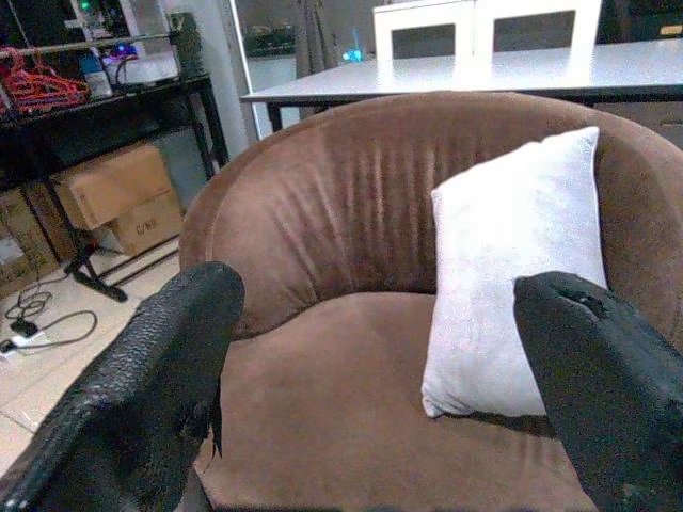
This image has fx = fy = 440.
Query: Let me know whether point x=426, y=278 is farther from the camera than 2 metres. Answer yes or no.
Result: No
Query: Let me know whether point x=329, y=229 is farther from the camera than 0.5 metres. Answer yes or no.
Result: Yes
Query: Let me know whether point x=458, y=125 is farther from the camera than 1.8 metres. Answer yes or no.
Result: No
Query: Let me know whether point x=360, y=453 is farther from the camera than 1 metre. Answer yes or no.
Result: No
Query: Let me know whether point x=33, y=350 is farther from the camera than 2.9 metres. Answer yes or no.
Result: No
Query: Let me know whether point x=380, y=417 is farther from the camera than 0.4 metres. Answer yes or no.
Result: Yes
